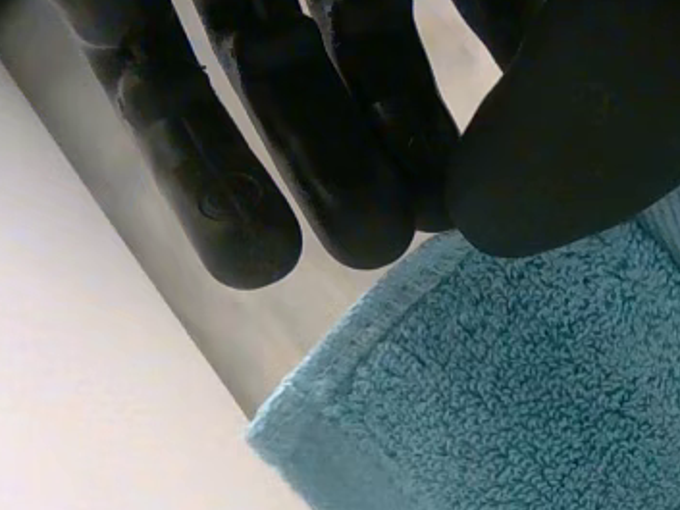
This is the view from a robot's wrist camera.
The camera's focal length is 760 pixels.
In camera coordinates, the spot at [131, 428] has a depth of 0.59 metres.
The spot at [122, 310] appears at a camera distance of 0.70 metres.
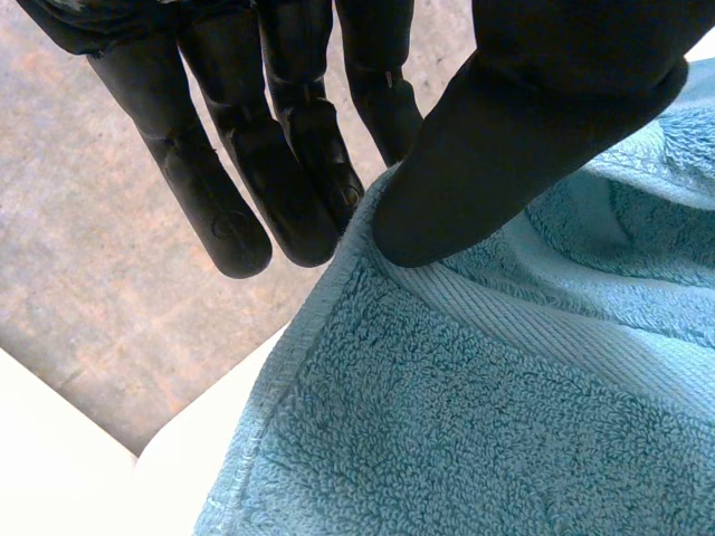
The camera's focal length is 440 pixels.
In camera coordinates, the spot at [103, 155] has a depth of 0.54 metres.
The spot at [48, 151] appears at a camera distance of 0.52 metres.
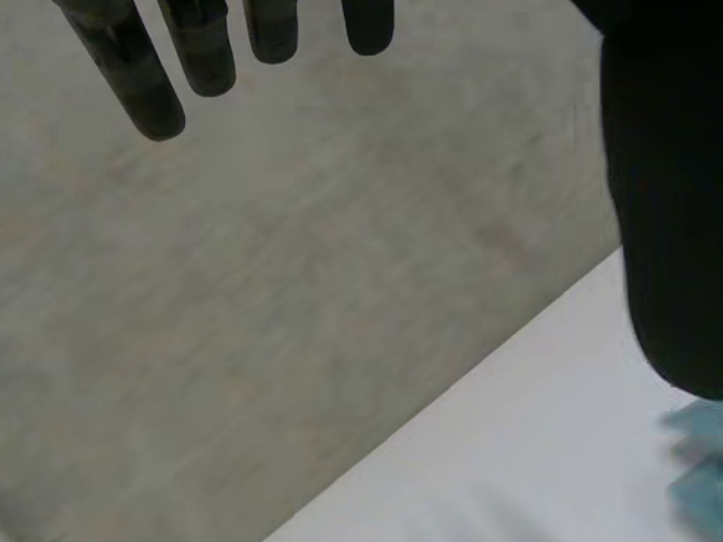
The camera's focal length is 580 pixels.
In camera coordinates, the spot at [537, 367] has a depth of 0.58 metres.
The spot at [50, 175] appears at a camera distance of 0.60 metres.
